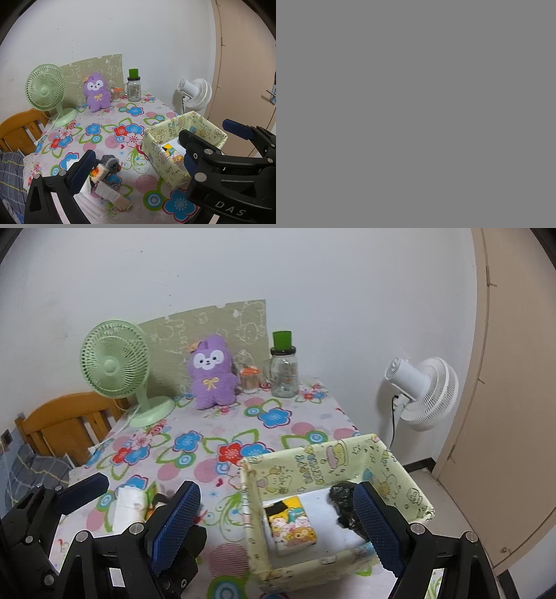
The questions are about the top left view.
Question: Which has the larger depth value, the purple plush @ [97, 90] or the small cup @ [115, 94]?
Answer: small cup

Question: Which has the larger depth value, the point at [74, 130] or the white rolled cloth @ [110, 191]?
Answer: point at [74, 130]

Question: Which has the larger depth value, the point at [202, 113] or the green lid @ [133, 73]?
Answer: point at [202, 113]

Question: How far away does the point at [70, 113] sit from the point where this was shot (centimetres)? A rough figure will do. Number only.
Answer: 49

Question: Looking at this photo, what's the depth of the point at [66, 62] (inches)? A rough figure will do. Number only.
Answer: 17

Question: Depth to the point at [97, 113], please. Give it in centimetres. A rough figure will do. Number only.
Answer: 51

